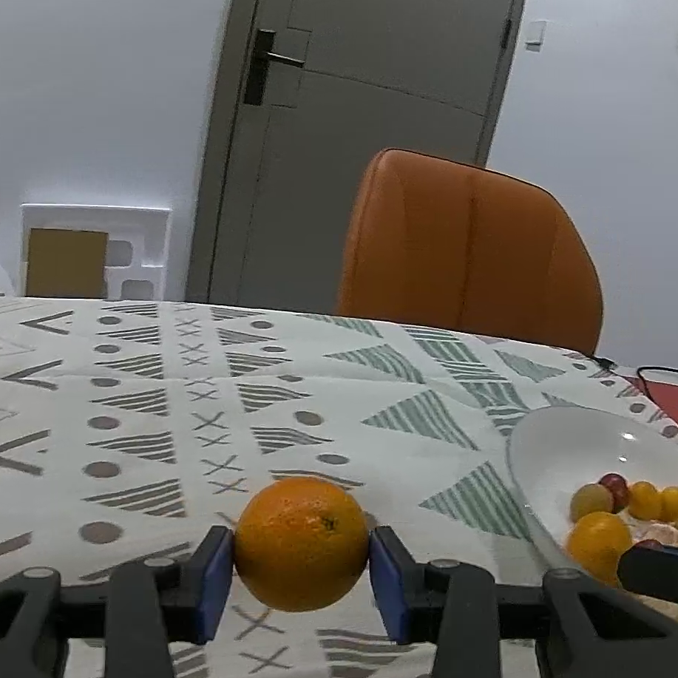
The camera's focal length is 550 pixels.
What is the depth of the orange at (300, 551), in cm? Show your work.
Actual span: about 3.5 cm
Opposite edges: (300, 477), (300, 611)
Span in the image = 611 - 477 = 134 px
Distance from the camera = focal length * actual span / span in the image = 550 * 3.5 / 134 = 14.4 cm
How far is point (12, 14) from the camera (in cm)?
109.1
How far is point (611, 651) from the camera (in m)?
0.06
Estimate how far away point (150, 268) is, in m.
1.57
